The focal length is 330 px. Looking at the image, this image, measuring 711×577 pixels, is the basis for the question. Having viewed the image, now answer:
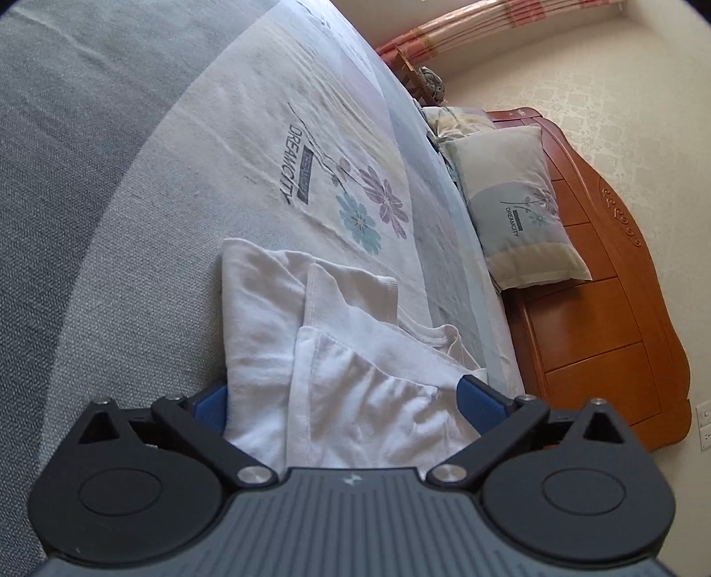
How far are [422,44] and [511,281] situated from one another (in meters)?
1.805

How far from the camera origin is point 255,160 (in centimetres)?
20.5

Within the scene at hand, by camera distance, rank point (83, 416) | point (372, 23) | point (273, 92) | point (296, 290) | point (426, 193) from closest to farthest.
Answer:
point (83, 416) → point (296, 290) → point (273, 92) → point (426, 193) → point (372, 23)

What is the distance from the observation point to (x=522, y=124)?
1381 mm

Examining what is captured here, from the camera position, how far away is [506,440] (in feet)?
0.239

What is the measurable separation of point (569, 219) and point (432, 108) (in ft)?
2.766

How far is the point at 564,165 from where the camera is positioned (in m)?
1.196

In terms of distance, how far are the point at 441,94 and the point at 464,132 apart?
498mm

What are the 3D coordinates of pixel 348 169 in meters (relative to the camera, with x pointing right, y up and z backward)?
(-0.003, 0.142, -0.340)

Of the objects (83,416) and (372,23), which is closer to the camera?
(83,416)

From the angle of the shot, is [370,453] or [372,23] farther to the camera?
[372,23]

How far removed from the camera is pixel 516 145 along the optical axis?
0.999m

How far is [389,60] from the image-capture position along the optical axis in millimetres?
1733

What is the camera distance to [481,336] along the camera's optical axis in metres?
0.586

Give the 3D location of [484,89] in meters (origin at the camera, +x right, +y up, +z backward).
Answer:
(0.894, 1.424, -1.781)

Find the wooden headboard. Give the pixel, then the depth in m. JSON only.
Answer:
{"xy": [622, 311], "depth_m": 0.851}

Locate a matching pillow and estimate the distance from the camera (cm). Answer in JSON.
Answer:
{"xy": [520, 209], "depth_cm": 93.8}

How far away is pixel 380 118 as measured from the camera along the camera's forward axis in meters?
0.544

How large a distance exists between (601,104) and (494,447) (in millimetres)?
2126

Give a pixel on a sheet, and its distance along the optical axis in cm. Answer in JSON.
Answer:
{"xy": [133, 213], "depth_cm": 11.8}
